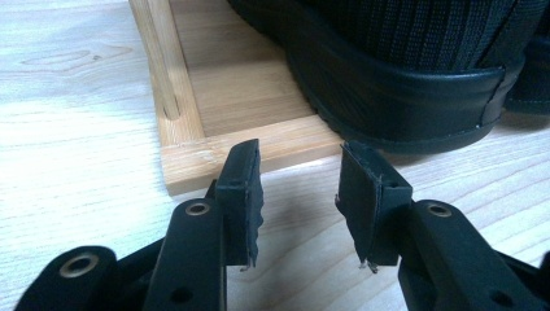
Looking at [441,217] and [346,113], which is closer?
[441,217]

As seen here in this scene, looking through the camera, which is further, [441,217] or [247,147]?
[247,147]

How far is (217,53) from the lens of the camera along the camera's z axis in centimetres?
17.8

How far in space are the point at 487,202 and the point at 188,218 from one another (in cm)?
13.7

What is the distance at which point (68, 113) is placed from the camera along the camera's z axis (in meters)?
0.145

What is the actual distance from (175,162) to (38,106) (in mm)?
91

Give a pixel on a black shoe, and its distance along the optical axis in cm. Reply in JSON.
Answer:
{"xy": [417, 84], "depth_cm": 9.9}

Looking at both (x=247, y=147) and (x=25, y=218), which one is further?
(x=25, y=218)

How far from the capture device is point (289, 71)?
17.3 centimetres

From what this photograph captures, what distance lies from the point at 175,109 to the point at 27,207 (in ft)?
0.235

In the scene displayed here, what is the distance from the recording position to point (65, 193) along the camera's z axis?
0.390 ft

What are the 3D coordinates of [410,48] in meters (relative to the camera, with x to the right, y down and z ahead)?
(0.047, -0.037, 0.097)

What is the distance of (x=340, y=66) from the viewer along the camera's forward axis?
120 millimetres

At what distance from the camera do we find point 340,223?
120 millimetres

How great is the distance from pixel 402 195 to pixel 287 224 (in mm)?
58

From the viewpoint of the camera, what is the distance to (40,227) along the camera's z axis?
0.110 metres

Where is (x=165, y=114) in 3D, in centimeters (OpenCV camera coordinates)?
(-5.3, -2.0, 13.6)

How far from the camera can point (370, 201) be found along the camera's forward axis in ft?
0.242
